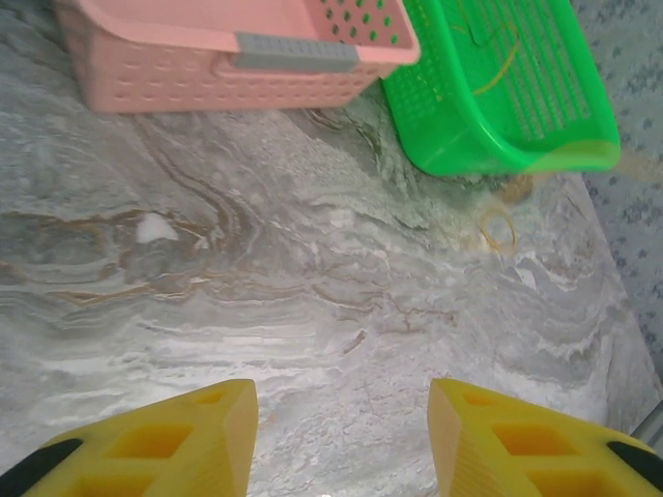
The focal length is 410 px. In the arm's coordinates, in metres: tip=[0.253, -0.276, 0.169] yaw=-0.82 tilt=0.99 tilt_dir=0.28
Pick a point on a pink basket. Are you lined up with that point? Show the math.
Pink basket: pixel (148, 56)
Where the gripper would land if lowered straight down: (176, 409)
Error right in the picture ~ -0.053 m
Error up in the picture ~ 0.152 m
Picture right, in the arm's axes = (cos(yaw), sin(yaw)) = (cos(-0.82), sin(-0.82)) = (0.682, -0.731)
Picture up, in the arm's axes = (-sin(yaw), cos(yaw)) = (0.731, 0.682)
Move = error right * picture right + error up * picture up = -0.053 * (0.682, -0.731) + 0.152 * (0.731, 0.682) = (0.075, 0.142) m
Goal = tip + move = (0.253, -0.276) + (0.075, 0.142) = (0.328, -0.134) m
Distance to move = sqrt(0.075**2 + 0.142**2) = 0.161 m
Lined up (within 0.02 m)? 0.161 >= 0.02, so no
